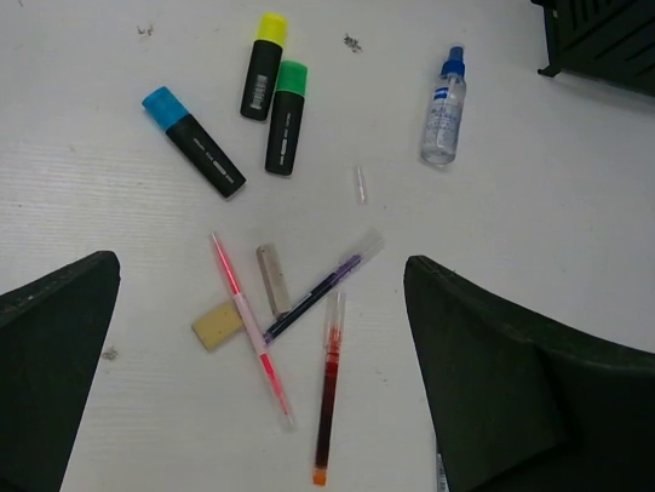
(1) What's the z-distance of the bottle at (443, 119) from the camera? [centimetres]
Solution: The bottle at (443, 119) appears at a camera distance of 43.4 centimetres.
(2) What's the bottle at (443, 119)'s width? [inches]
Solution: Side to side, the width of the bottle at (443, 119) is about 1.2 inches.
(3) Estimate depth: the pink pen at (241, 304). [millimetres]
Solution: Seen from the camera, the pink pen at (241, 304) lies at a depth of 357 millimetres.
